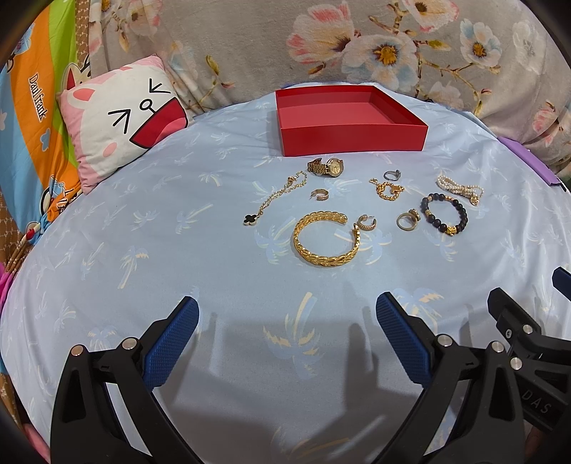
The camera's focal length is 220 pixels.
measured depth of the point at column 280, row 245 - 0.185 m
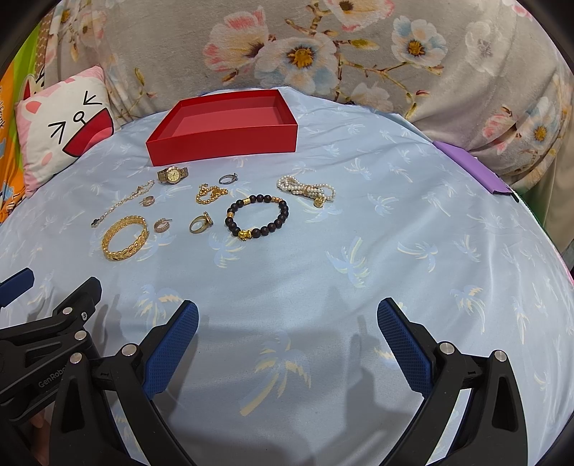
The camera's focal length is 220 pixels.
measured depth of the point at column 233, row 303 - 0.147 m
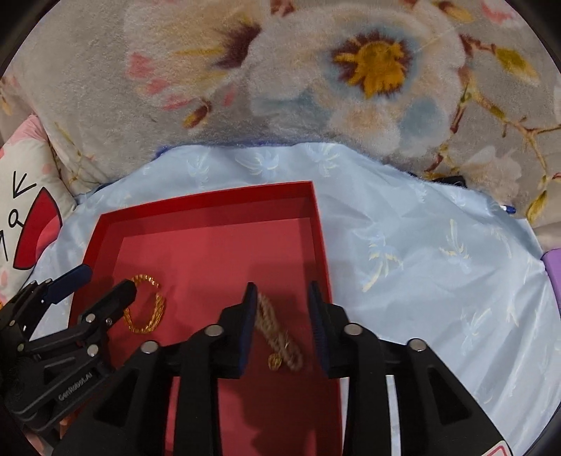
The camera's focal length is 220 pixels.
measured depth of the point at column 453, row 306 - 0.141 m
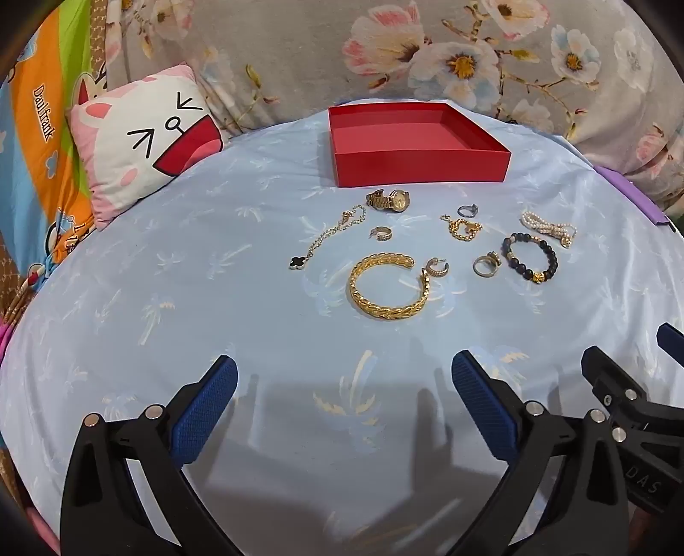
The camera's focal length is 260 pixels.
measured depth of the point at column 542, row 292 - 0.164 m
